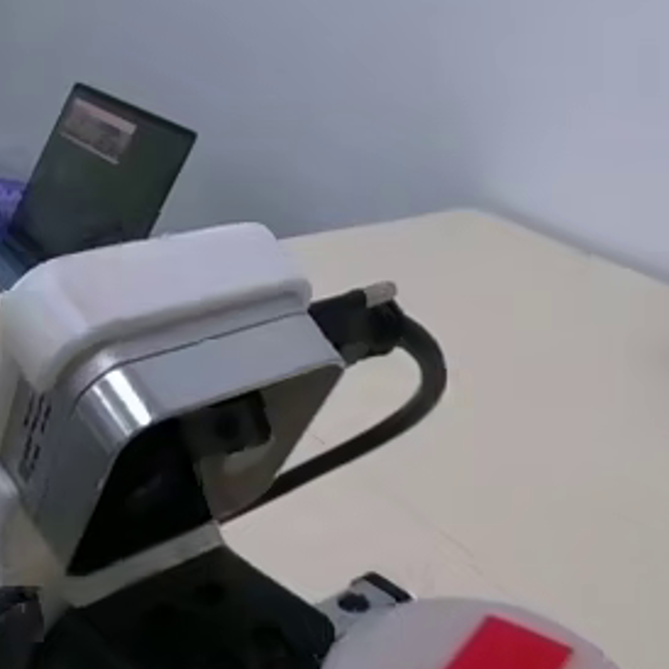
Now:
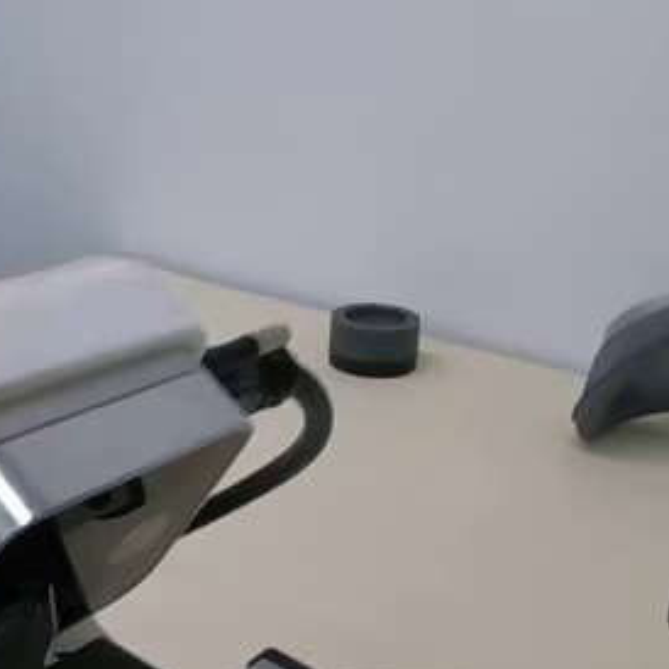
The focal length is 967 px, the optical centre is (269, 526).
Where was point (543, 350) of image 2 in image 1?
out of view
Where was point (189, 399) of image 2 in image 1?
moved
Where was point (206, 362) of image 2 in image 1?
moved
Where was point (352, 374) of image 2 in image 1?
out of view
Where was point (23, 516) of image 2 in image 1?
moved
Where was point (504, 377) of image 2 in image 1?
out of view
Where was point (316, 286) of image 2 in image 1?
out of view
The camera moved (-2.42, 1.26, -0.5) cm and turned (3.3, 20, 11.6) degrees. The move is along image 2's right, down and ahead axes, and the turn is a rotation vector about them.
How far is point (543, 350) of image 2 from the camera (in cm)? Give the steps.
Same point in image 1: out of view, so can't triangulate
Depth: about 69.8 cm
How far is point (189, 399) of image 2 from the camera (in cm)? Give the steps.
Same point in image 1: it moved, so can't triangulate
Depth: about 12.4 cm
